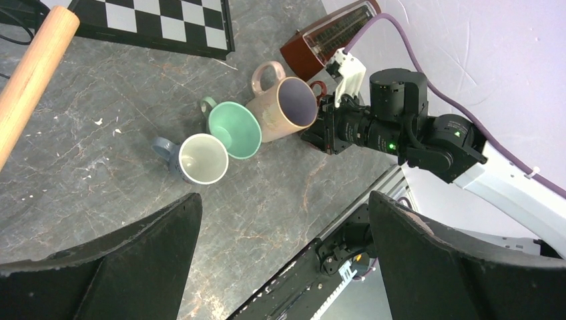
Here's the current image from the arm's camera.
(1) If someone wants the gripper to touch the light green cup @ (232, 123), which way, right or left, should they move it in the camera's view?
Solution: Left
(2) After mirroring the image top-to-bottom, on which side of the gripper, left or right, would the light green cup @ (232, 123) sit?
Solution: Left
